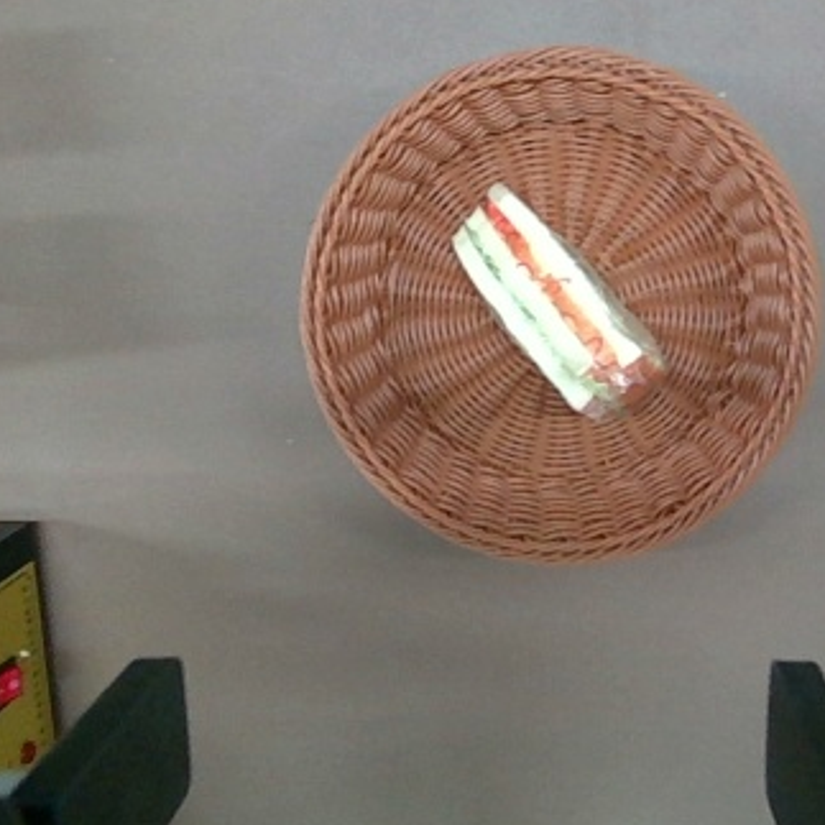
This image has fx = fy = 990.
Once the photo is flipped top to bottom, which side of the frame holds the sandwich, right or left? right
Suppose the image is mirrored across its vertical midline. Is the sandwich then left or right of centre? left
